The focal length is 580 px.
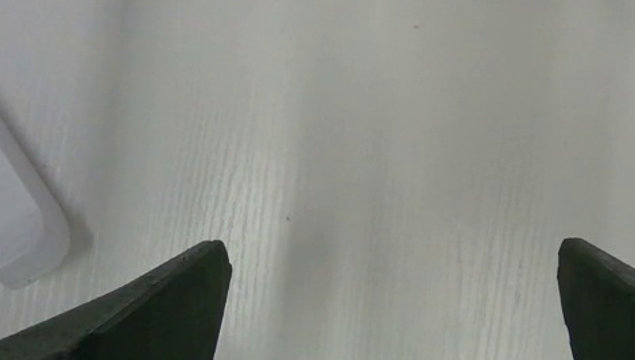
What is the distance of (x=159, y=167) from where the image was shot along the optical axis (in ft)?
0.908

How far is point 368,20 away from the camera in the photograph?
0.904 feet

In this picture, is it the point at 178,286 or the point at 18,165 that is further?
the point at 18,165

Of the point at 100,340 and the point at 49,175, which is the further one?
the point at 49,175

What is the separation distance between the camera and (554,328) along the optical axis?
0.269 meters

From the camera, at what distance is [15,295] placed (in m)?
0.278

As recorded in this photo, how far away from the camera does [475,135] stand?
27.2 centimetres

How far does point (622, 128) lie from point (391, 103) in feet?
0.378

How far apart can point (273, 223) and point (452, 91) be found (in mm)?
105

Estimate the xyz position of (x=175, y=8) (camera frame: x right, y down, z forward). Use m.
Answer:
(-0.064, -0.079, 0.278)

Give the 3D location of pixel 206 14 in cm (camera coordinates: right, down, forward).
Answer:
(-5.0, -7.6, 27.8)

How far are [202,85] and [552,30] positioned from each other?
169 millimetres

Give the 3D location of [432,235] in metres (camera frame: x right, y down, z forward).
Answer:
(0.055, 0.026, 0.272)

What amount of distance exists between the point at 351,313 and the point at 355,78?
0.361 feet

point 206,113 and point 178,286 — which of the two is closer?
point 178,286

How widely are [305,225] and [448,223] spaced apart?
67 mm

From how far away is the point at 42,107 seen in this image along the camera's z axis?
0.279m

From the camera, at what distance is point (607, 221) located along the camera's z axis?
0.883 ft

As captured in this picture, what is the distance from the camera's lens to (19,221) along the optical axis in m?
0.257

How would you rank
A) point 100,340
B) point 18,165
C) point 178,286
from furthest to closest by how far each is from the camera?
1. point 18,165
2. point 178,286
3. point 100,340

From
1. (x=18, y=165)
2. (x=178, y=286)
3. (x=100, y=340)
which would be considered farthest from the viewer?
(x=18, y=165)

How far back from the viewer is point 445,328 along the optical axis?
27.1cm

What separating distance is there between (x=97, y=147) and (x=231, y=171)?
0.197ft
